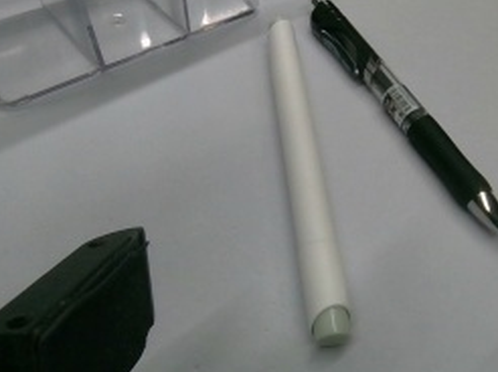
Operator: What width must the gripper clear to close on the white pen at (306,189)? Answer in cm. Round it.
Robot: 1 centimeter
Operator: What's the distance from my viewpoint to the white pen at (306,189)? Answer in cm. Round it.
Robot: 15 centimeters
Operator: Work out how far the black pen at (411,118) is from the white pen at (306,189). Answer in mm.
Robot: 55 millimeters
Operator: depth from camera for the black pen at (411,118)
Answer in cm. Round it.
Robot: 17 centimeters
